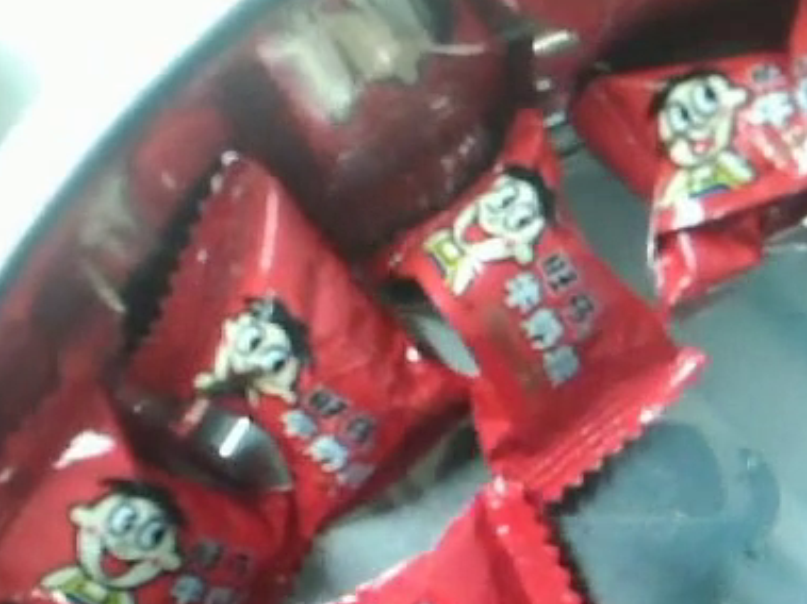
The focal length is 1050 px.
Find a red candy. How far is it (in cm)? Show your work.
Position in the image: (580, 364)
Endpoints: (457, 205), (621, 446)
Apparent span = sqrt((621 - 457)^2 + (446 - 205)^2) = 292 px
Real span: about 3.3 cm
Distance from the camera = focal length * real span / apparent span = 1050 * 3.3 / 292 = 11.9 cm
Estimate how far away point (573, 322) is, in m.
0.12
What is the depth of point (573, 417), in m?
0.12
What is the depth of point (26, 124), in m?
0.10
